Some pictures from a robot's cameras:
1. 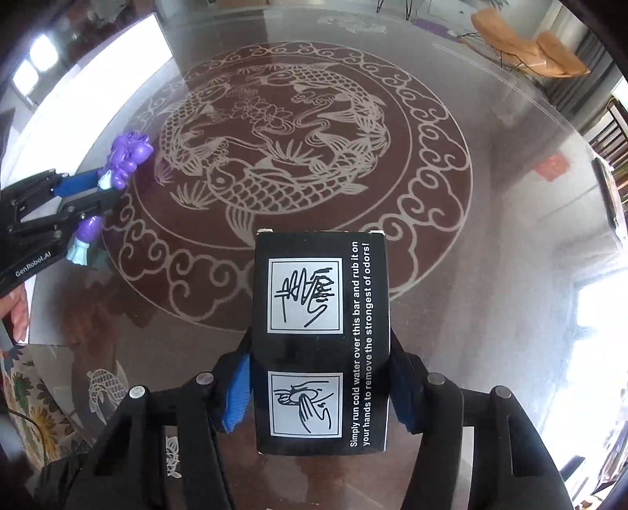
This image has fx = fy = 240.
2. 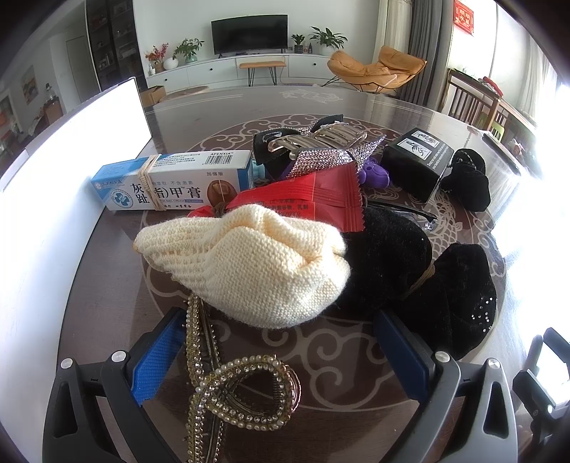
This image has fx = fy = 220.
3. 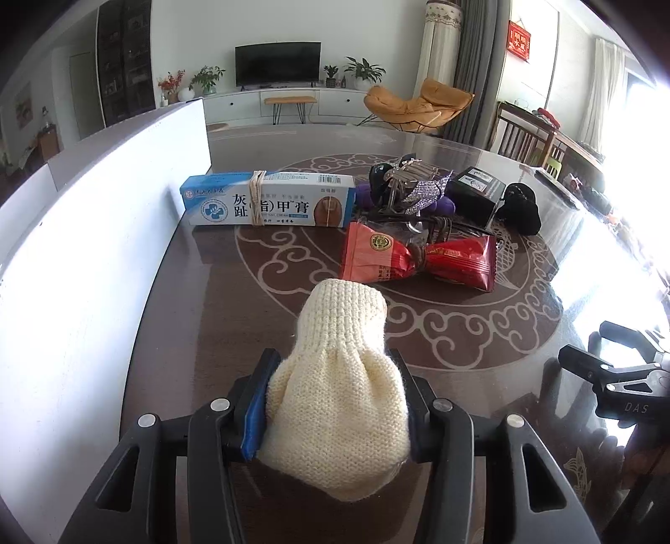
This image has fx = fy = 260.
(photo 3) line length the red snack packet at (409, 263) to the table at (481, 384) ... 0.10 meters.
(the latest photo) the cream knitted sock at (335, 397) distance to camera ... 0.08 meters.
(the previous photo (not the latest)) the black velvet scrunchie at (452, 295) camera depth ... 0.09 meters.
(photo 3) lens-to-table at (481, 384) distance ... 0.14 meters.
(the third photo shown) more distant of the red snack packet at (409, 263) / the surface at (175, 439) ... The red snack packet at (409, 263).
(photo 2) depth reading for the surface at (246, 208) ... 0.08 meters.
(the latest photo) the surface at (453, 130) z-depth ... 2.05 meters.
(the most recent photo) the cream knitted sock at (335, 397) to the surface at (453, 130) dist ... 2.88 meters.
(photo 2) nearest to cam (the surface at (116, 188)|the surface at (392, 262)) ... The surface at (392, 262).
